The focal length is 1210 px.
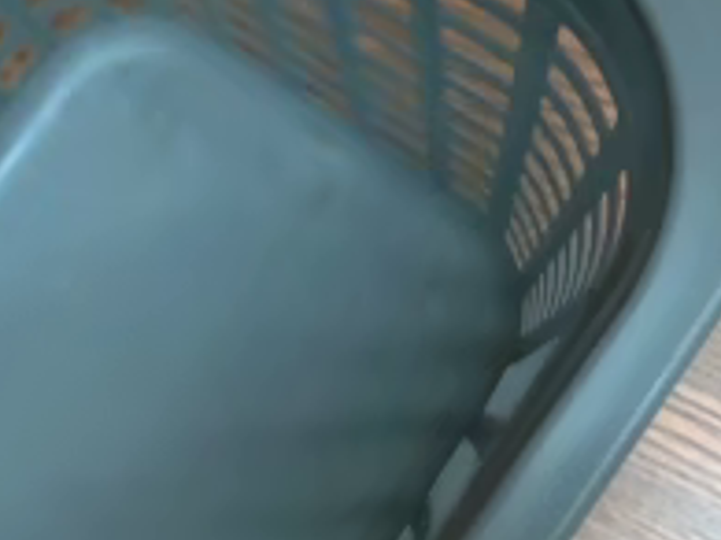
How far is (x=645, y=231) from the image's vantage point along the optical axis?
0.731ft

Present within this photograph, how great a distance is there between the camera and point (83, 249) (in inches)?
19.85

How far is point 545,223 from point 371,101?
9.2 cm

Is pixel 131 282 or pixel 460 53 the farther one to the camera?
pixel 131 282

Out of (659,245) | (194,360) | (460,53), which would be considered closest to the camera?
(659,245)

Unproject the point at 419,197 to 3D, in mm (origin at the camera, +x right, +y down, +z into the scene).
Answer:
(24, -30, 484)

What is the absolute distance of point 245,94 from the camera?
0.50 metres

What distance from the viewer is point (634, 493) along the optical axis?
479mm

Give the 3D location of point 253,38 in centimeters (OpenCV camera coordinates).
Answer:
(-4.1, -9.1, 46.8)

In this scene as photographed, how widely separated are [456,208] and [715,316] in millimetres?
264

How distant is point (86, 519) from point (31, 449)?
1.43 inches

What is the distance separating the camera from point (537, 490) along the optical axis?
0.21 m

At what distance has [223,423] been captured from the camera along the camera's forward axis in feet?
1.59

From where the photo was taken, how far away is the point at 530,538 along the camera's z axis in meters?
0.21

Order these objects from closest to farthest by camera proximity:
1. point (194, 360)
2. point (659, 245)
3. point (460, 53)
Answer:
point (659, 245) < point (460, 53) < point (194, 360)

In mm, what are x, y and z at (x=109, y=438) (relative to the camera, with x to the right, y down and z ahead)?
(-99, 66, 490)

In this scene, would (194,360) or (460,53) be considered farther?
(194,360)

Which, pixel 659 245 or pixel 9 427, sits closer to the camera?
pixel 659 245

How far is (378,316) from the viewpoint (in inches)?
18.97

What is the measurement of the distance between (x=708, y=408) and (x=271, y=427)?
174 mm

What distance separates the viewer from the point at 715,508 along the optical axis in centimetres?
47.4

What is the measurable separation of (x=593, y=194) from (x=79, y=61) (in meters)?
0.28

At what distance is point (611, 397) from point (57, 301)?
0.34m
